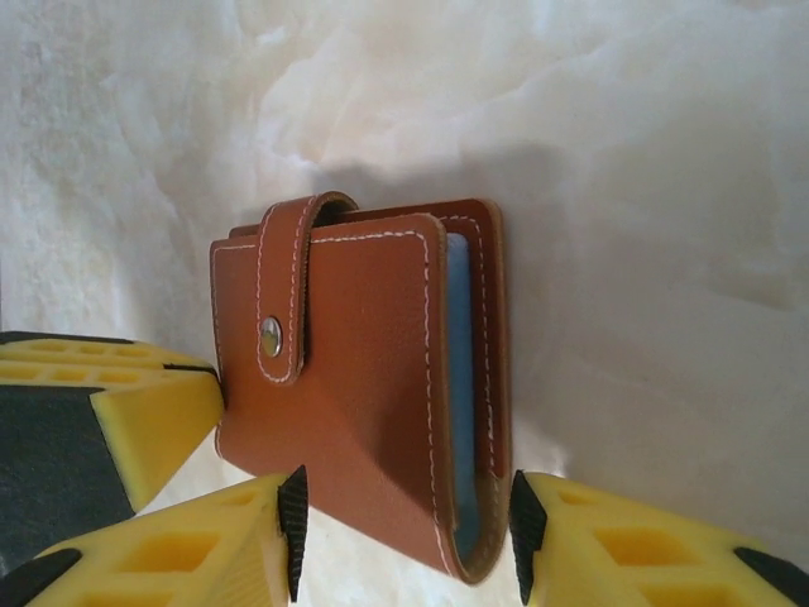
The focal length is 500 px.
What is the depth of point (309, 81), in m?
0.137
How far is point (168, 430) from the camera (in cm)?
13.9
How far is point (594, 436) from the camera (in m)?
0.095
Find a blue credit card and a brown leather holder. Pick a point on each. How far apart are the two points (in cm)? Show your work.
Blue credit card: pixel (459, 281), depth ≈ 9.8 cm
Brown leather holder: pixel (346, 404), depth ≈ 11.3 cm
Offset across the image ≈ 3.6 cm
Depth offset = 11.3 − 9.8 = 1.5 cm
Distance = √(offset across the image² + depth offset²) = √(3.6² + 1.5²) = 3.9 cm
